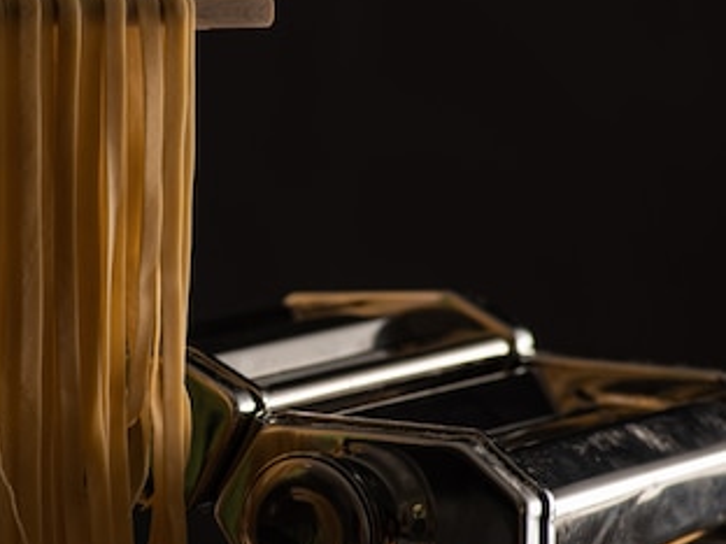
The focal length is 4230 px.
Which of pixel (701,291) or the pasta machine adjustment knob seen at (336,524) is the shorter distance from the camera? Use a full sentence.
Between pixel (701,291) and the pasta machine adjustment knob seen at (336,524), the one that comes first in depth is the pasta machine adjustment knob seen at (336,524).
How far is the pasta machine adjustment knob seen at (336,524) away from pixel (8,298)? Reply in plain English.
Straight-line distance, the pasta machine adjustment knob seen at (336,524) to pixel (8,298): 4.3 inches.
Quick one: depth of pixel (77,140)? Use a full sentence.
Seen from the camera, pixel (77,140) lies at a depth of 45.6 inches.
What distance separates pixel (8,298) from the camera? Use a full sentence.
The depth of pixel (8,298) is 45.3 inches.
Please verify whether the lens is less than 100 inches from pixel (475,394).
yes
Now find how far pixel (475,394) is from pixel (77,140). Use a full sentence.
From pixel (77,140) to pixel (475,394) it is 6.5 inches.
